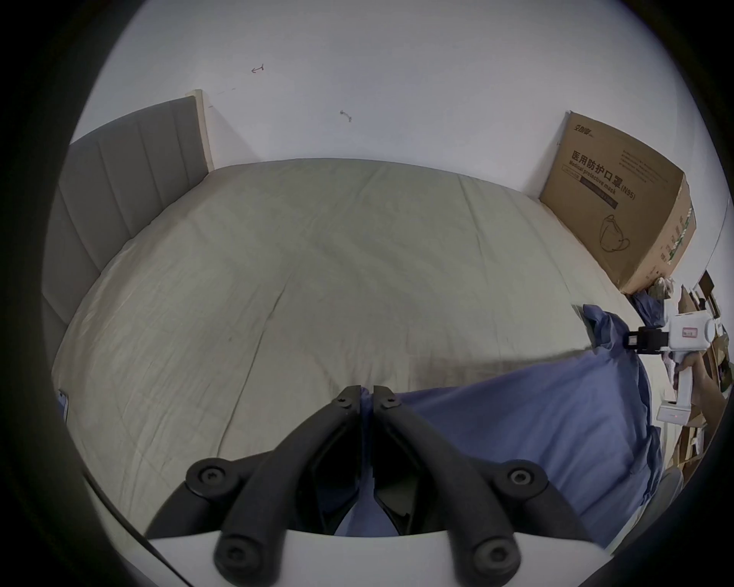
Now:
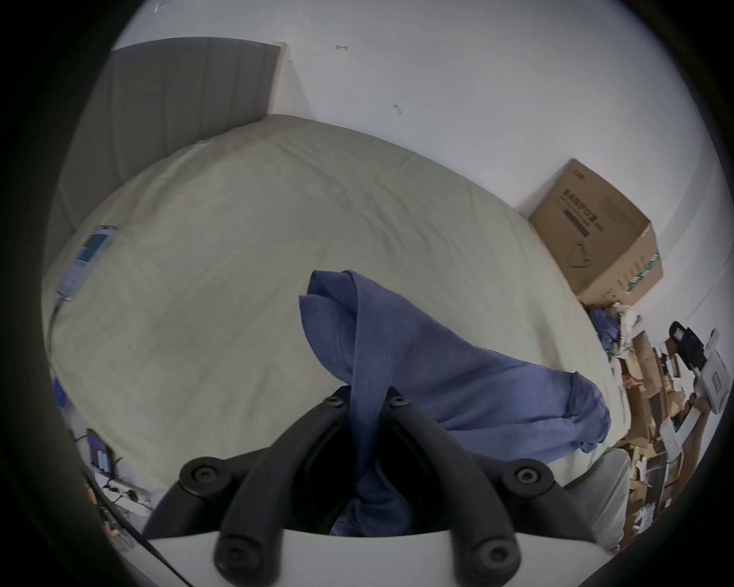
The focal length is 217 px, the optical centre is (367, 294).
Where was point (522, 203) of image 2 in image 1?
[528, 182]
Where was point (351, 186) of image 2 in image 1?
[272, 270]
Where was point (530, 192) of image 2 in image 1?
[533, 167]
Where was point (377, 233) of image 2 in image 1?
[304, 374]
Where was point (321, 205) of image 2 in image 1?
[220, 338]
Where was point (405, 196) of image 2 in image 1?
[363, 250]
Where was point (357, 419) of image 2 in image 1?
on the gripper
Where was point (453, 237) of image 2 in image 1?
[450, 306]
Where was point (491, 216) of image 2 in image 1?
[500, 222]
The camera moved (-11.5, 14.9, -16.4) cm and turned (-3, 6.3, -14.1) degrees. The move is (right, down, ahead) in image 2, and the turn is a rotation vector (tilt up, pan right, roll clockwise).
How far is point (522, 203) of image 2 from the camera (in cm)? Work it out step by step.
Same point in image 1: (528, 182)
Lens distortion: too large to triangulate
Depth by eye ~ 96.3 cm
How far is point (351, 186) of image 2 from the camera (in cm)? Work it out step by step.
Same point in image 1: (272, 270)
Lens distortion: too large to triangulate
Depth by eye ~ 42.9 cm
